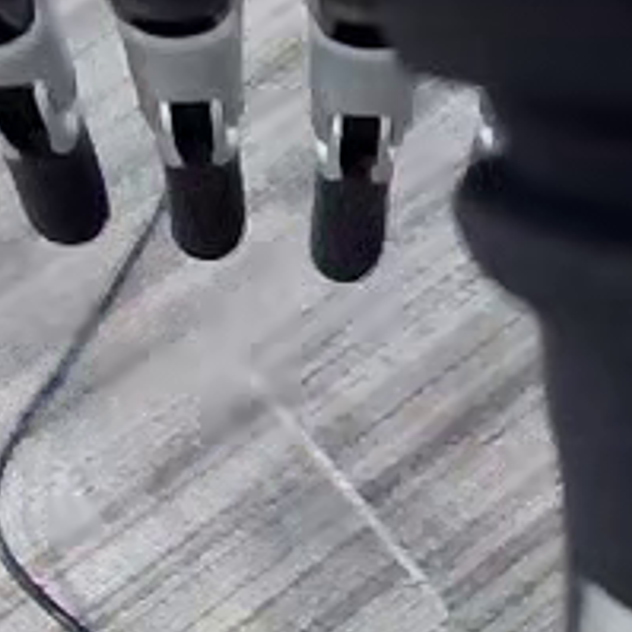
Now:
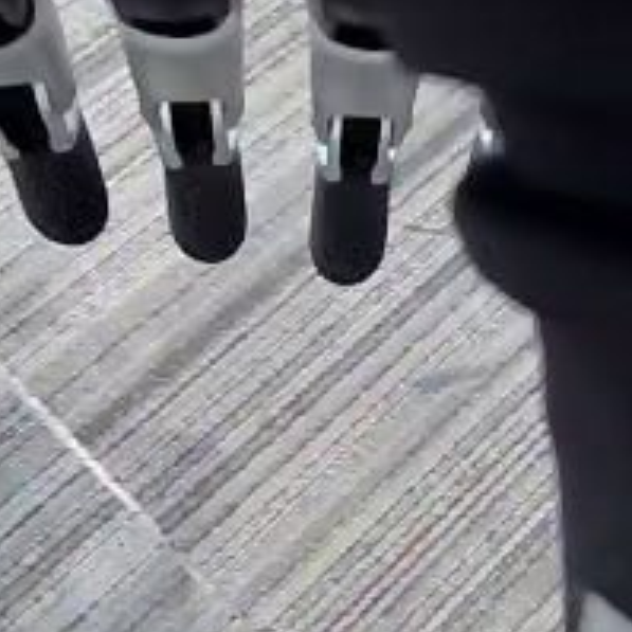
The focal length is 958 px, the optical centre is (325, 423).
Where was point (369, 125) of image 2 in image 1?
on the gripper
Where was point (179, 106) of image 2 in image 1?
on the gripper
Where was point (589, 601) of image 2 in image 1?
on the gripper
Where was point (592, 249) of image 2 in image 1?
on the gripper
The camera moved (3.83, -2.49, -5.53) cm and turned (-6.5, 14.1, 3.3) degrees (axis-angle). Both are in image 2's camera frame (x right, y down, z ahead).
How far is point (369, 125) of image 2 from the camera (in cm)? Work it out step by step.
Same point in image 1: it moves with the camera, so can't triangulate
Depth by eye: about 18.2 cm
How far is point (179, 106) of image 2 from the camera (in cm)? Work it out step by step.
Same point in image 1: it moves with the camera, so can't triangulate
Depth by eye: about 16.7 cm
